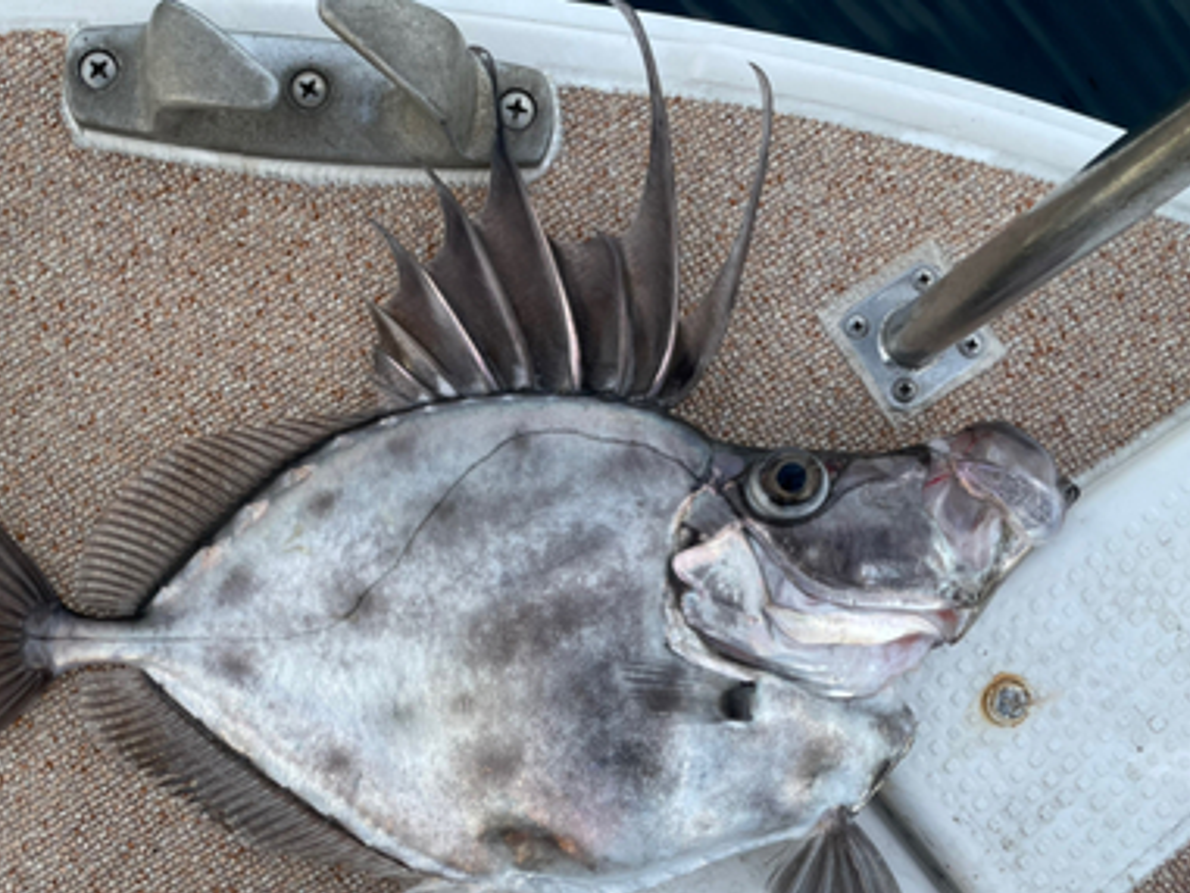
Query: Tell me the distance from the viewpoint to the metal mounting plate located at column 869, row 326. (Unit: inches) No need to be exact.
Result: 25 in.
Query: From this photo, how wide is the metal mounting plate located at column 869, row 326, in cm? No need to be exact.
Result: 6 cm.
